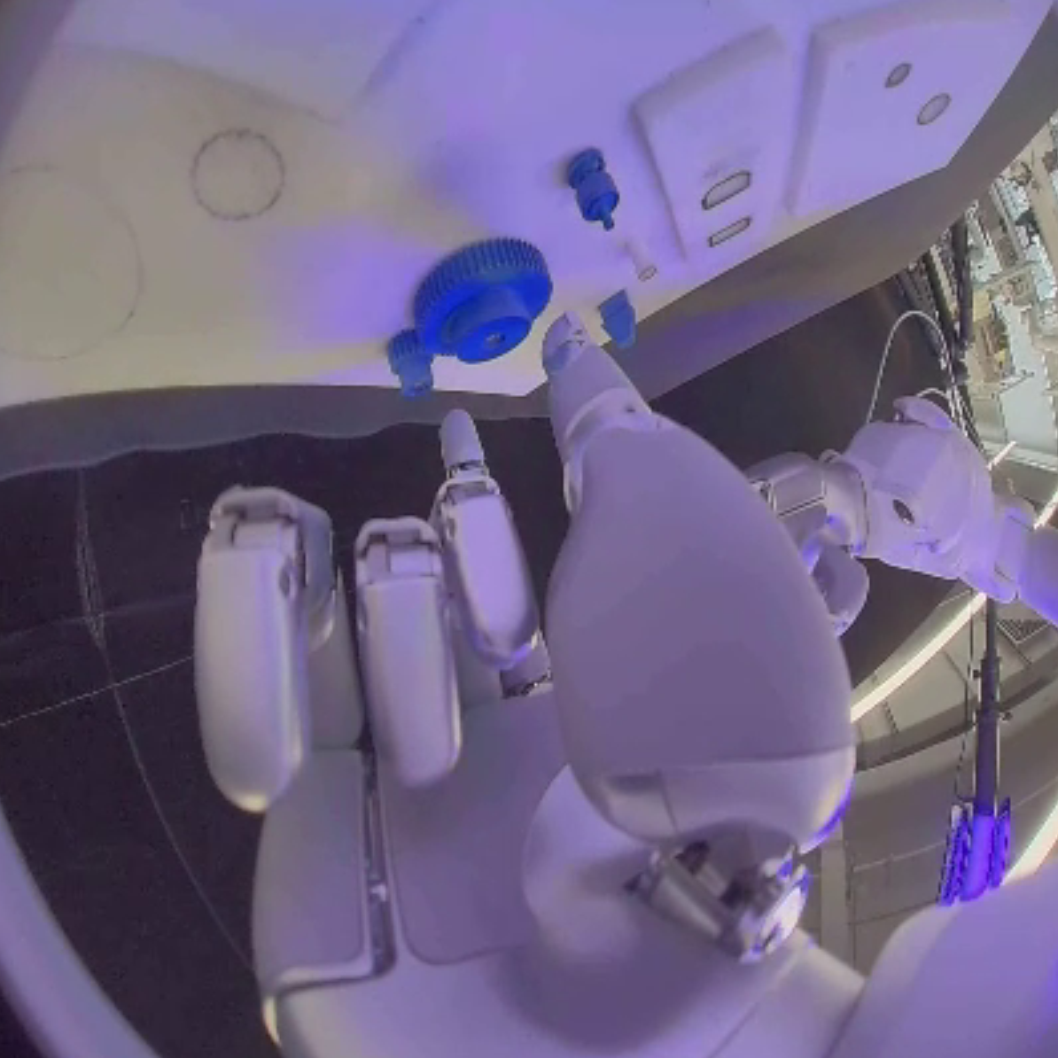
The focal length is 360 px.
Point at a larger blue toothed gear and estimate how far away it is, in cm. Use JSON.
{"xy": [482, 296], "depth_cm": 12.8}
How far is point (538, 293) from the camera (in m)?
0.145
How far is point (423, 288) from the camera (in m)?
0.124
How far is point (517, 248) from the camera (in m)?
0.125
